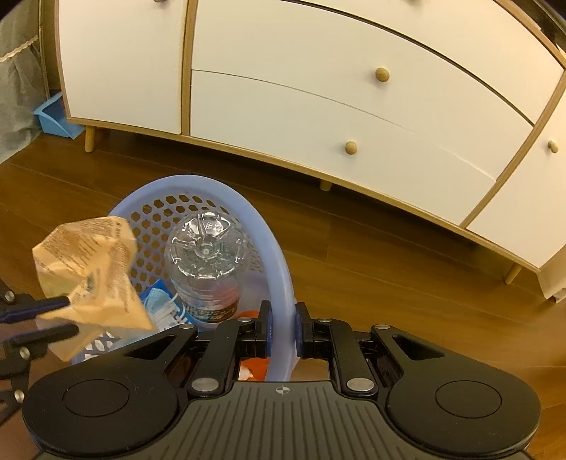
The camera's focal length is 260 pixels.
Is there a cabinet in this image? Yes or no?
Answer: Yes
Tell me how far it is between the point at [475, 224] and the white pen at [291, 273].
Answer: No white pen in this image
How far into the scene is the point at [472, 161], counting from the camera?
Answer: About 355 mm
